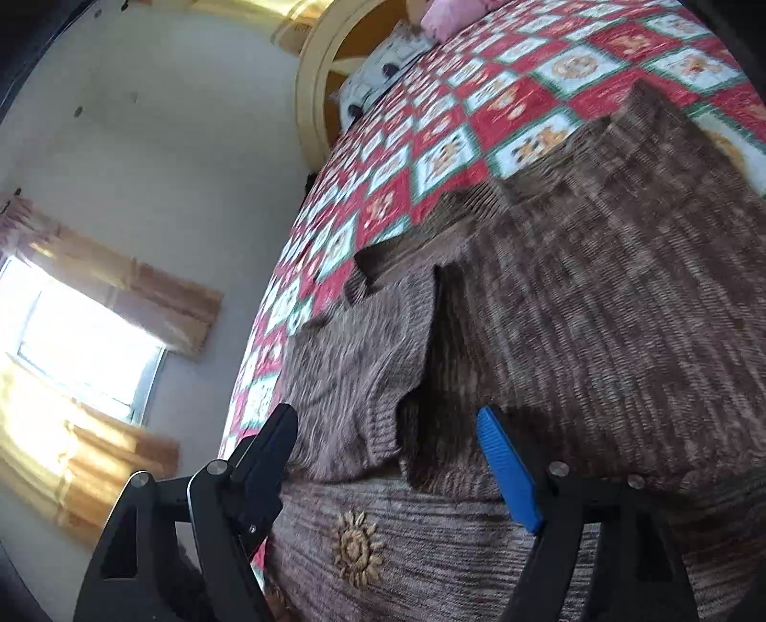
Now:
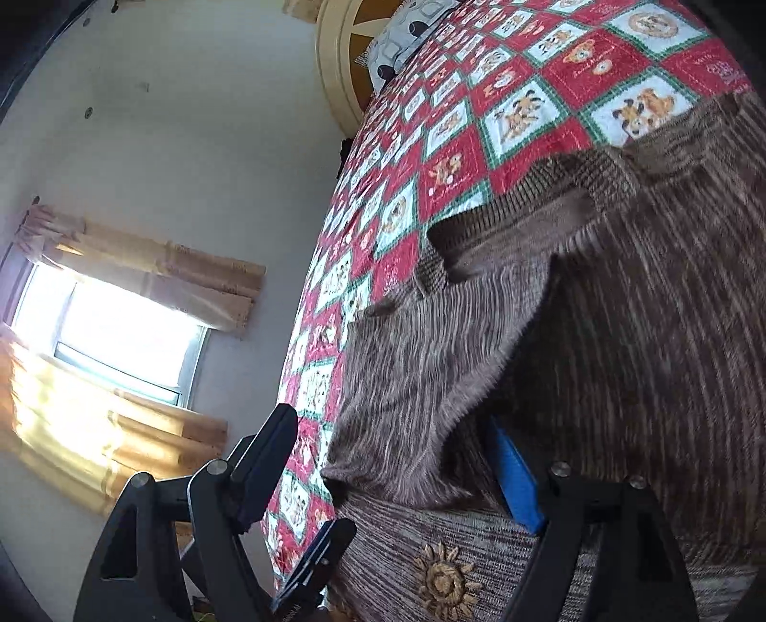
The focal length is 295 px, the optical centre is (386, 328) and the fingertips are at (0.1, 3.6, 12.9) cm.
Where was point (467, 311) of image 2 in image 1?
[375, 315]
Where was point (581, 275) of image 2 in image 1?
[457, 280]
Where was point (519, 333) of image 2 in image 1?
[411, 328]
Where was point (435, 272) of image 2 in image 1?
[359, 290]
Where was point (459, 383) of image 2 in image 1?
[366, 372]
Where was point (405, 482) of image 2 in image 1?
[323, 462]
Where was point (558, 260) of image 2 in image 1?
[441, 269]
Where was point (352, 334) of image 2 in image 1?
[291, 345]
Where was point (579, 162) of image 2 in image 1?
[469, 193]
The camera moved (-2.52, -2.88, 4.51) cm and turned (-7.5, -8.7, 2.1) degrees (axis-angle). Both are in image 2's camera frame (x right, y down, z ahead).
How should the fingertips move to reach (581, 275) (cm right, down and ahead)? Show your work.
In image 1: (457, 280)
Lens distortion: too large to triangulate
Depth by eye: about 11.4 cm
Right of the camera: about 9.1 cm
Down from the camera: about -2.5 cm
From the fingertips = (right, down, depth) - fingertips = (9.1, -2.5, 11.4) - (0.1, 3.6, 12.9) = (9.0, -6.1, -1.5) cm
Would the fingertips close on that exact spot? no
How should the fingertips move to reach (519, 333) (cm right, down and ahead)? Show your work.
In image 1: (411, 328)
Lens distortion: too large to triangulate
Depth by eye: about 13.2 cm
Right of the camera: about 6.4 cm
Down from the camera: about 0.2 cm
From the fingertips = (right, down, depth) - fingertips = (6.4, 0.2, 13.2) - (0.1, 3.6, 12.9) = (6.3, -3.4, 0.3) cm
Would the fingertips close on that exact spot? no
